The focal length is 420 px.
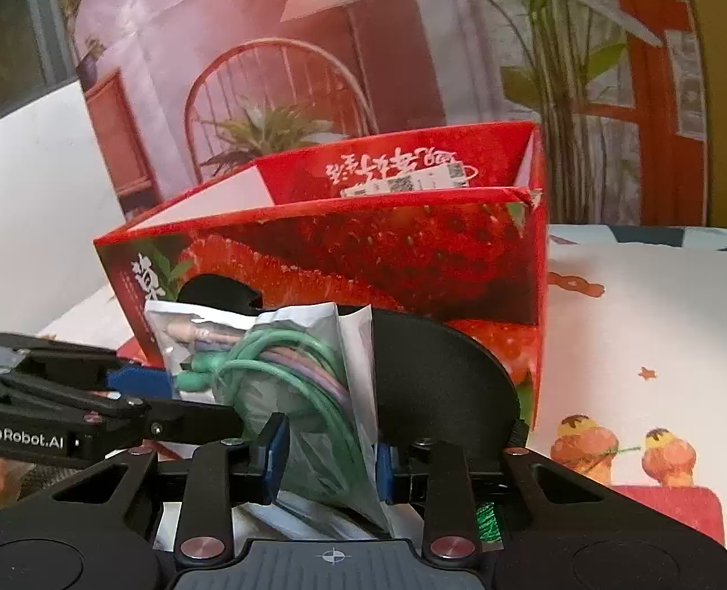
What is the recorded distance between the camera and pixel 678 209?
0.484 m

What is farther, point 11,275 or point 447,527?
point 11,275

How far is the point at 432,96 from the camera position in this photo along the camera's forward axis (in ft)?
1.909

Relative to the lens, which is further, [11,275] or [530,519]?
[11,275]

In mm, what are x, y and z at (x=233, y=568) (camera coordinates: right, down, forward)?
(-17, 38, 48)

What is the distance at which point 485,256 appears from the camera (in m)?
0.170

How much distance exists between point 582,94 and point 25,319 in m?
1.522

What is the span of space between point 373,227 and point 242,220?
0.072 m

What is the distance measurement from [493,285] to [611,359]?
13.6 centimetres

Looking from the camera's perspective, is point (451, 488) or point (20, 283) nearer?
point (451, 488)

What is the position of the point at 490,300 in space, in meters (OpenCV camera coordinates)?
(0.055, 0.002, 0.179)

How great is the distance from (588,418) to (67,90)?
1.438 meters

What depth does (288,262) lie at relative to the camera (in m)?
0.213

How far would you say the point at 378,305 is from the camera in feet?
0.668

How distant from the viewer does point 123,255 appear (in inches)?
10.73

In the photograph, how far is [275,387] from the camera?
138 millimetres

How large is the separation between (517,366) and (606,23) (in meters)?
0.522

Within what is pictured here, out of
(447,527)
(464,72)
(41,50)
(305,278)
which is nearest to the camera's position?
(447,527)

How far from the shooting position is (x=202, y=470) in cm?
7.7

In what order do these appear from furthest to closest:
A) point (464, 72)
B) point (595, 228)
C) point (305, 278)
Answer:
point (464, 72) > point (595, 228) > point (305, 278)

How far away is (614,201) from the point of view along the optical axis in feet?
1.741

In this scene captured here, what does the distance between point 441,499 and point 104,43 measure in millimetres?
1112

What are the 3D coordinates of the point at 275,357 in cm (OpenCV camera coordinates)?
(-2.9, 2.0, 13.7)
